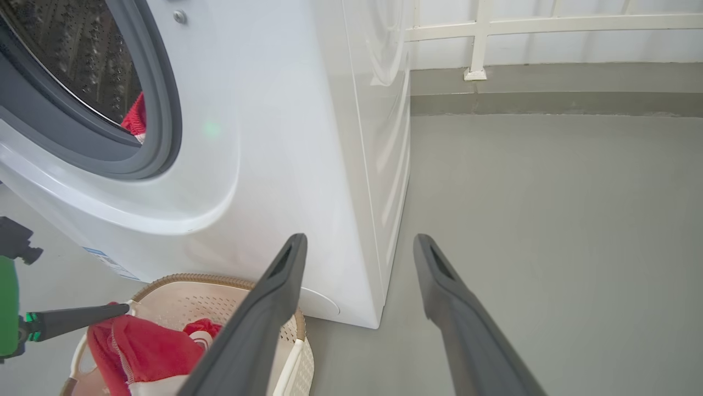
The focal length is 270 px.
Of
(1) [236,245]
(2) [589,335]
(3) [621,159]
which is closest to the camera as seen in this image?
(1) [236,245]

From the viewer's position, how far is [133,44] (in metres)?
0.195

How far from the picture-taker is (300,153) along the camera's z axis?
0.211 meters

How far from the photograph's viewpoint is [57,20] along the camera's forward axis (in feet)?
1.375

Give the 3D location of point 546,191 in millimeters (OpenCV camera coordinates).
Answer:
(472, -70, 637)

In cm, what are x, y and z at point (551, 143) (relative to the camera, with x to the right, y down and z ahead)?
(58.3, -22.2, 76.4)

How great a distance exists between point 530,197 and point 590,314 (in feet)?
0.966

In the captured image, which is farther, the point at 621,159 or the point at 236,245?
the point at 621,159

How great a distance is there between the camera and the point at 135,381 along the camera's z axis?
28.2cm

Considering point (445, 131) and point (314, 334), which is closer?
point (314, 334)

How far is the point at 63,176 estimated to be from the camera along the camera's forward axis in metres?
0.376

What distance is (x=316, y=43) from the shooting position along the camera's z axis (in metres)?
0.152

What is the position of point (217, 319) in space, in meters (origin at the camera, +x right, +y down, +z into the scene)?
(-0.244, 0.182, 0.492)

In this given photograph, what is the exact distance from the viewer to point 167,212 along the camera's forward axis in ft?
1.205

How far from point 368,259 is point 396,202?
8.65 inches

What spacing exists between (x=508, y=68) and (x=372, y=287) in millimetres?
1096

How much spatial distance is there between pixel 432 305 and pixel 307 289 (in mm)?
319

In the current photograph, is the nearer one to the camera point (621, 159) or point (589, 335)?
point (589, 335)

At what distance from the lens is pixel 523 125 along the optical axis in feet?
2.795

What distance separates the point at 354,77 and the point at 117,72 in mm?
592

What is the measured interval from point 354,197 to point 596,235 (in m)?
0.578

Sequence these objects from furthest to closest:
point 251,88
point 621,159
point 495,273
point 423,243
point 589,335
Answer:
1. point 621,159
2. point 495,273
3. point 589,335
4. point 251,88
5. point 423,243

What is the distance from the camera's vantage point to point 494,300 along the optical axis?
1.548ft
